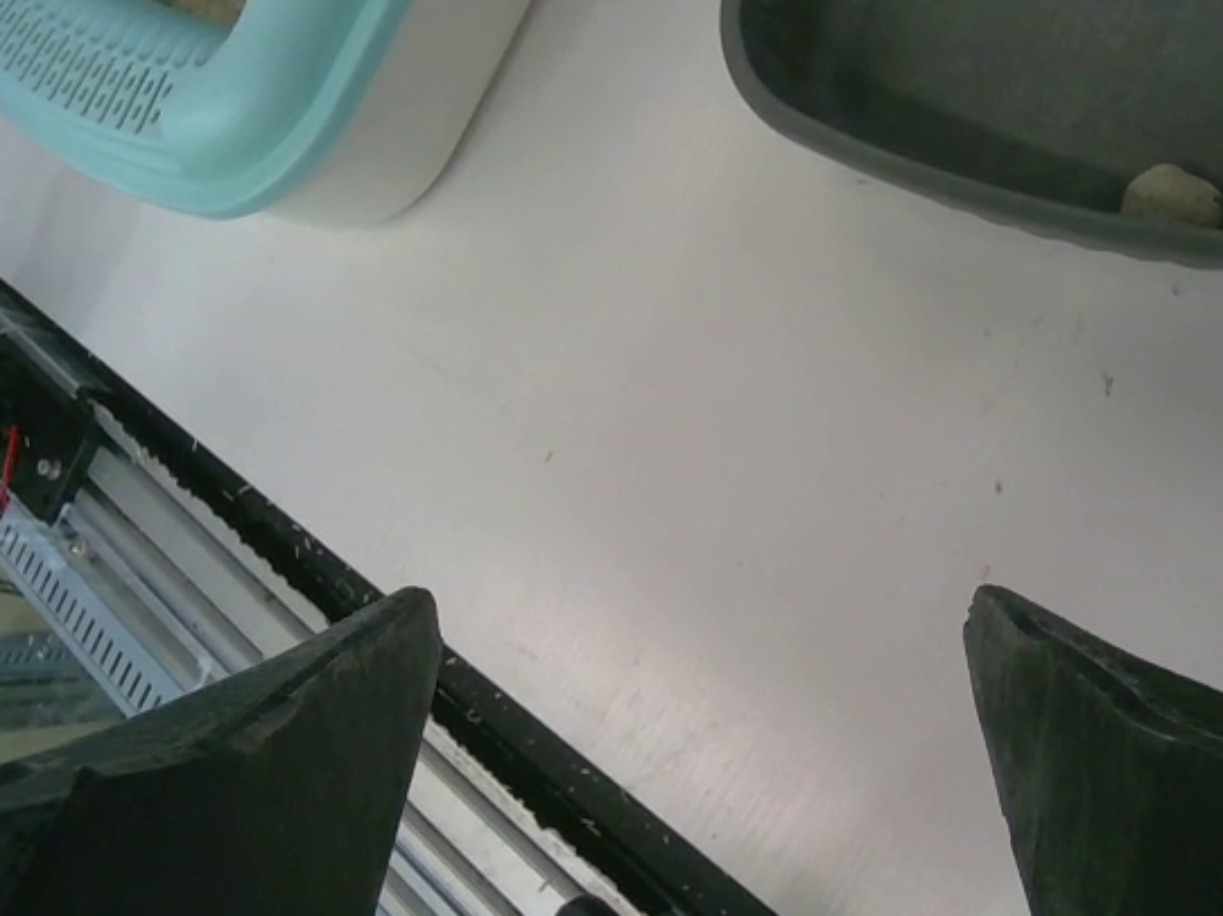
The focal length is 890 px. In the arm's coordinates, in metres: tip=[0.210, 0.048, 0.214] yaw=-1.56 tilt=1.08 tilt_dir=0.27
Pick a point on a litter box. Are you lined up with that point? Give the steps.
Litter box: pixel (308, 91)
Where the gripper would land, going straight down: (932, 608)
Error right in the picture ≈ -0.218 m
Error up in the picture ≈ 0.206 m
Picture right, in the arm's axes = (cos(yaw), sin(yaw)) = (cos(-1.56), sin(-1.56)) = (0.011, -1.000)
Picture up, in the arm's axes = (-sin(yaw), cos(yaw)) = (1.000, 0.011)
Move = error right × picture right + error up × picture up = -0.218 × (0.011, -1.000) + 0.206 × (1.000, 0.011) = (0.204, 0.220) m
Goal = tip + move = (0.210, 0.048) + (0.204, 0.220) = (0.414, 0.268) m
Length of the move = √(0.204² + 0.220²) = 0.300 m
Lined up (within 0.02 m)? 0.300 ≥ 0.02, so no
